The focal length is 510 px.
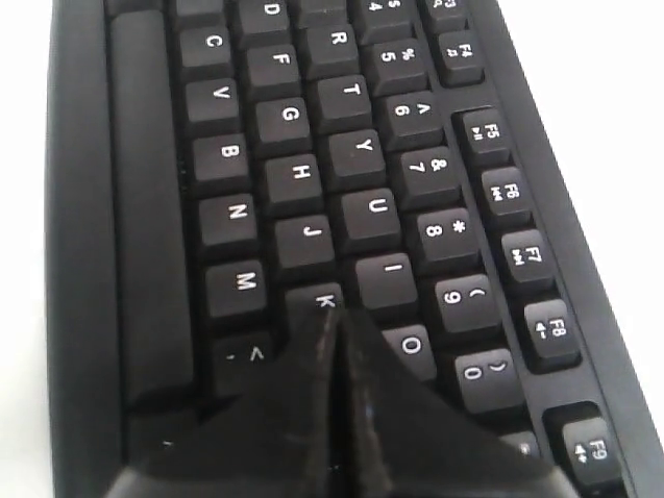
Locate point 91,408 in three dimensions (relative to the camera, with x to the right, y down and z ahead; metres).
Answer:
(-0.057, 0.038, 0.124)

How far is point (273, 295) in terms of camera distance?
0.13 metres

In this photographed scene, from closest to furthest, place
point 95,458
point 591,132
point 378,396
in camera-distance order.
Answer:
point 378,396
point 95,458
point 591,132

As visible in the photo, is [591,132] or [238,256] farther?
[591,132]

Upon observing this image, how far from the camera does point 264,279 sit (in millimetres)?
131

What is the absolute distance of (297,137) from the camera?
14.4 centimetres

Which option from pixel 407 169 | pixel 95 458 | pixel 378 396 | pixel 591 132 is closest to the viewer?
pixel 378 396

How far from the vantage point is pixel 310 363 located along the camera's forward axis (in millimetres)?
89

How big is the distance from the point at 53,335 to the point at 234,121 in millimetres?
73

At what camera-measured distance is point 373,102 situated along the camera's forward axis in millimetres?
151

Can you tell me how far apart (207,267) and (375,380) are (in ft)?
0.21

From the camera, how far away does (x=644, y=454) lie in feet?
0.41

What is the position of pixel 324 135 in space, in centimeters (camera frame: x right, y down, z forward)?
(-0.2, -3.2, 14.5)

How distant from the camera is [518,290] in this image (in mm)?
134

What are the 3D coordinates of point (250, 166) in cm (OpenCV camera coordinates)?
(-2.3, -2.3, 14.3)

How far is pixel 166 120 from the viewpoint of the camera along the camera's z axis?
0.14 meters

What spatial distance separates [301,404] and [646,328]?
0.12 m

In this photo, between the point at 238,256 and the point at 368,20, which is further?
the point at 368,20

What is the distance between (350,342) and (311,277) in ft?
0.12

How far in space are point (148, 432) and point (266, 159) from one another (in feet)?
0.24

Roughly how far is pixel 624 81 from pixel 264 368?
152mm

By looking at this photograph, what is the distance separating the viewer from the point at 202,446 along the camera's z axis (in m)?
0.06

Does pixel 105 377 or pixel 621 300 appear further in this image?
pixel 621 300
